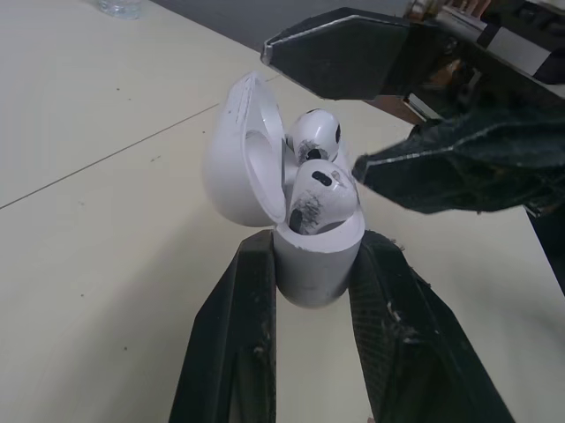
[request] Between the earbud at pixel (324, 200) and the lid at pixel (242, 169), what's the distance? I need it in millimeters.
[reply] Roughly 18 mm in a straight line.
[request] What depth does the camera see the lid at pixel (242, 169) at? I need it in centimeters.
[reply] Estimated at 6 cm.
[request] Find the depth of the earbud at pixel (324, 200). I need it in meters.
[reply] Its depth is about 0.07 m.
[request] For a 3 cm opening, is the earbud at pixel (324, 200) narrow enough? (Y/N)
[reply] Y.
